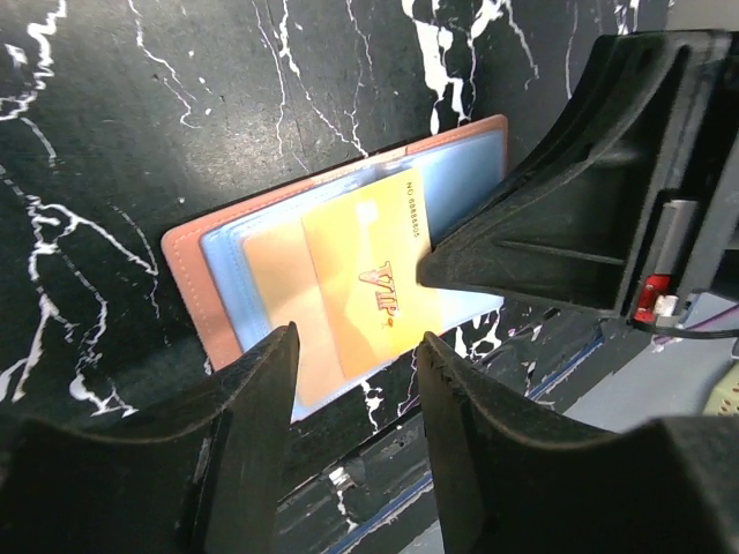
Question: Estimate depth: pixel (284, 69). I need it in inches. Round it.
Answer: 6 inches from the camera.

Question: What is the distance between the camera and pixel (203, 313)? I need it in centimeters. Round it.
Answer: Its depth is about 16 centimeters.

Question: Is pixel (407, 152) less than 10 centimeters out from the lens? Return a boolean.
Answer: False

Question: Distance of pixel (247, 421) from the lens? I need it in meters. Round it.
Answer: Somewhere near 0.09 meters.

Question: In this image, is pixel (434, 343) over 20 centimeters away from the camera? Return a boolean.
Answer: False

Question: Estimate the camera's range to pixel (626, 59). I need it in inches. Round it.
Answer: About 7 inches.

